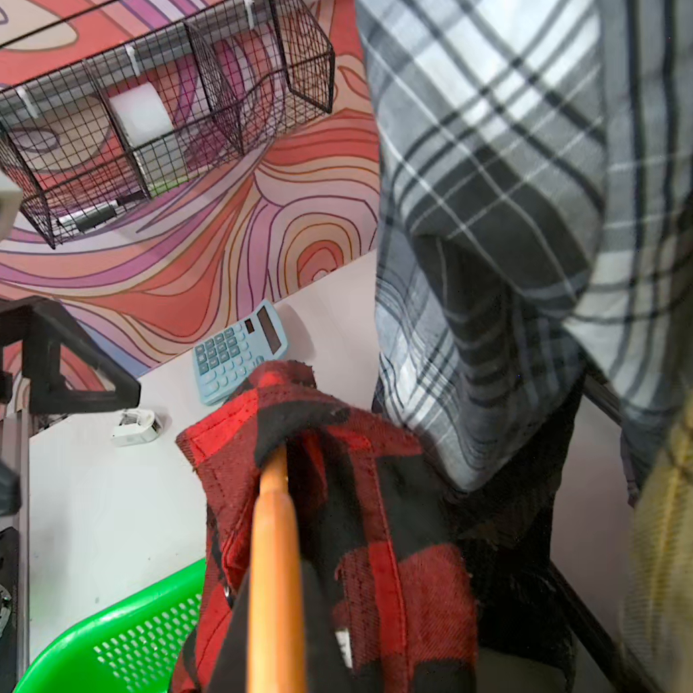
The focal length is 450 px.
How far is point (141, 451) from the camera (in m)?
0.60
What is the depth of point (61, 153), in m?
0.56
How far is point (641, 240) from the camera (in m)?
0.10
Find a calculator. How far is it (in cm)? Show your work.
Position in the image: (250, 342)
Endpoints: (197, 381), (282, 324)
Size in the image = sqrt((282 - 197)**2 + (381 - 324)**2) = 102 px
Real size ~ 14.4 cm
Depth = focal length * real size / size in the image = 450 * 14.4 / 102 = 63.5 cm
